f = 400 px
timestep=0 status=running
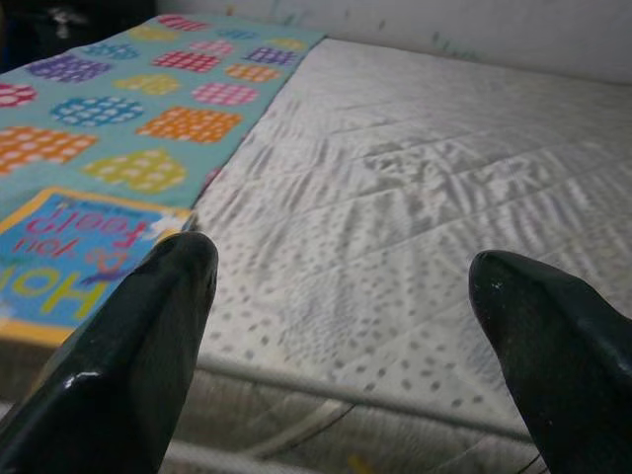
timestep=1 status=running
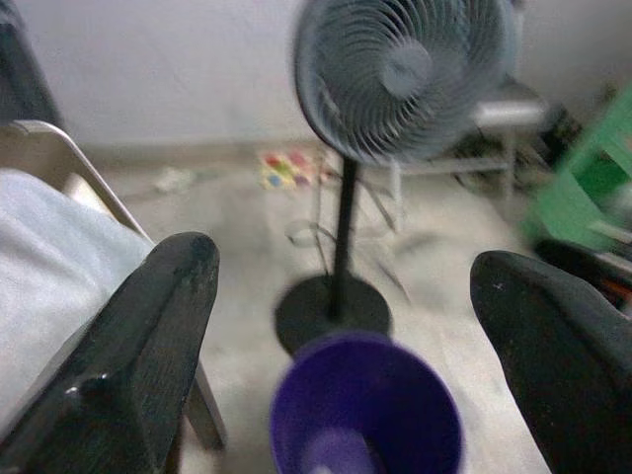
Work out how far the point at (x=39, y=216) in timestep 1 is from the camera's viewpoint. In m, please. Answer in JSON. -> {"answer_m": 0.206}
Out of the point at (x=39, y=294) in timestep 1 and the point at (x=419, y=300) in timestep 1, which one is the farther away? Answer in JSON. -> {"answer": "point at (x=419, y=300) in timestep 1"}
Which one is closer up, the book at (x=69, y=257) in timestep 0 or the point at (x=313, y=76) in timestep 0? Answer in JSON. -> {"answer": "book at (x=69, y=257) in timestep 0"}
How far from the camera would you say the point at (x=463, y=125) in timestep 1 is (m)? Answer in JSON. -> {"answer_m": 0.524}
